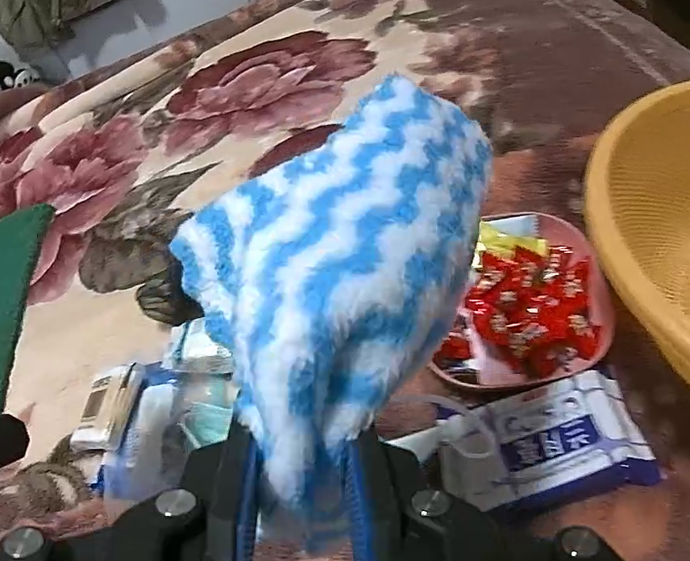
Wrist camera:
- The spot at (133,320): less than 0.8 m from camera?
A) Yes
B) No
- A
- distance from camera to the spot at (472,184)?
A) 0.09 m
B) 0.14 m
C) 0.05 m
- B
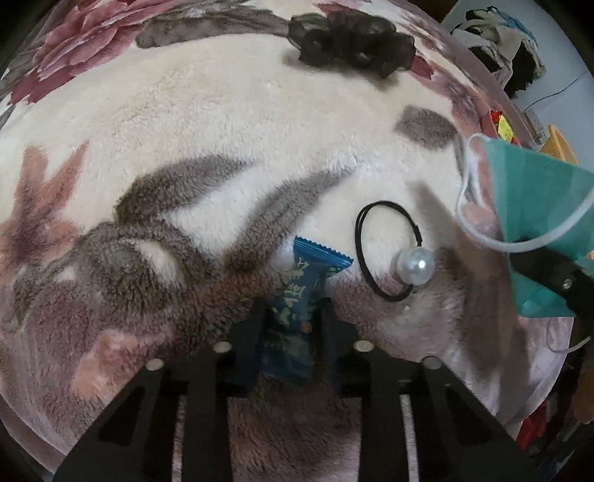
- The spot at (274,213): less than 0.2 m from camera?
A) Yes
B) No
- A
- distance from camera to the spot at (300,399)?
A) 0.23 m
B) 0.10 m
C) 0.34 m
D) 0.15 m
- B
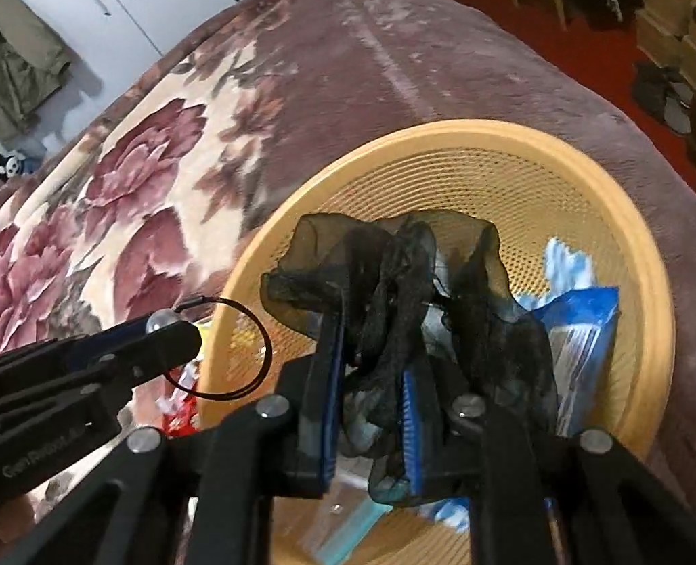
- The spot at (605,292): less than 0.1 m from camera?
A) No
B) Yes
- A
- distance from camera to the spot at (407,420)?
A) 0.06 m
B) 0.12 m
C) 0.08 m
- C
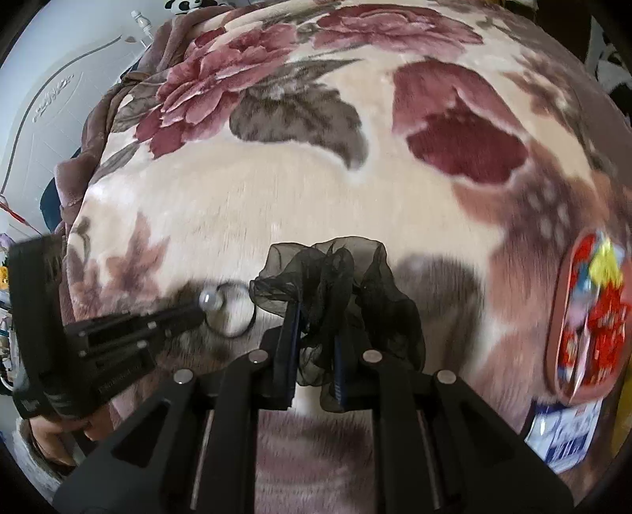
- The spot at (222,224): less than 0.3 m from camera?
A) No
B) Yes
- B
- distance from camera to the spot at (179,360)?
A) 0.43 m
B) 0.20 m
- B
